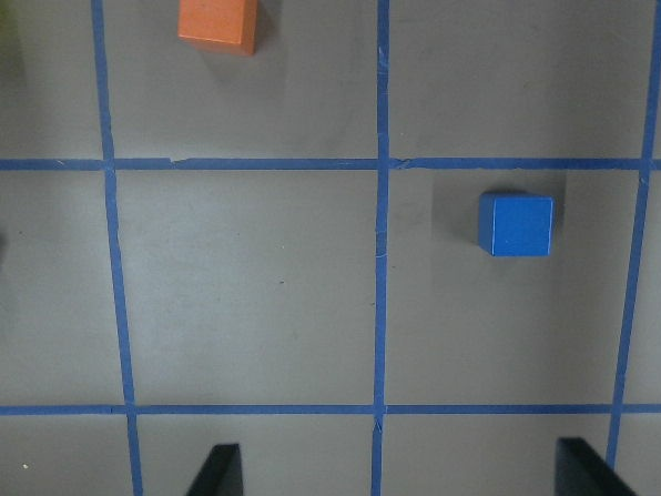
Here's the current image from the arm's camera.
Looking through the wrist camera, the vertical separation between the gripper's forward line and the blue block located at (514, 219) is 0.070 m up.
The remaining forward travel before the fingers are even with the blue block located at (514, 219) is 0.272 m.
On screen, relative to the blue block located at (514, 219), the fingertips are lower.
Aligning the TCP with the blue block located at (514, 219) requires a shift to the right.
